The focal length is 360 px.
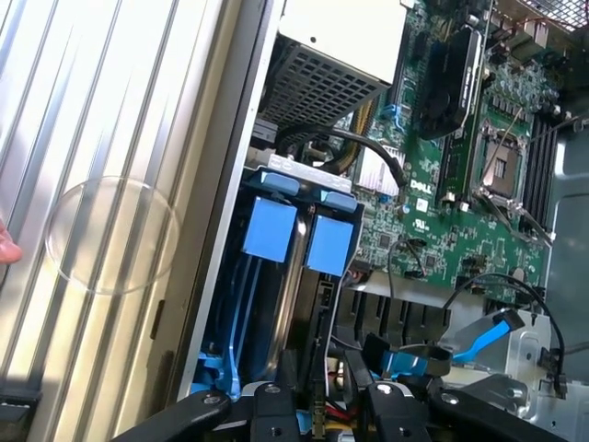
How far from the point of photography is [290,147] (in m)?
0.32

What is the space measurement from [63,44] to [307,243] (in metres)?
0.26

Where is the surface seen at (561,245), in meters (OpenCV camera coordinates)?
(0.309, 0.023, 0.413)

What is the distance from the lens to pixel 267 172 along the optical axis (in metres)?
0.17

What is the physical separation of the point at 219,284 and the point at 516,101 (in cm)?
41.6

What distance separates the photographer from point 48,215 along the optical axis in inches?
10.71

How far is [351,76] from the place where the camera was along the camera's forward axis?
18.1 cm

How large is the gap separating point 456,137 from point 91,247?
1.154 ft

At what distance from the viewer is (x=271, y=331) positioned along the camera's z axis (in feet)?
0.57

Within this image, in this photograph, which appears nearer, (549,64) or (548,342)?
(548,342)

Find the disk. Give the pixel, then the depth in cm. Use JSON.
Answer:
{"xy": [112, 236], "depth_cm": 28.6}

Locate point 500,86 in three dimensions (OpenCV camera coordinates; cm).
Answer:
(23.6, -15.9, 41.0)

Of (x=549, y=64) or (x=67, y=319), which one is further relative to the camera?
(x=549, y=64)

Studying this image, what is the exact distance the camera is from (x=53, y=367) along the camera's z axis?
10.55 inches

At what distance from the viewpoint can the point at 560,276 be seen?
1.334 ft

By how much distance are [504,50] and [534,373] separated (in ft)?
1.12

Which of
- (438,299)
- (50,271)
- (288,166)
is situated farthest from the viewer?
(438,299)

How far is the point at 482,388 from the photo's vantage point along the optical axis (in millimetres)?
237
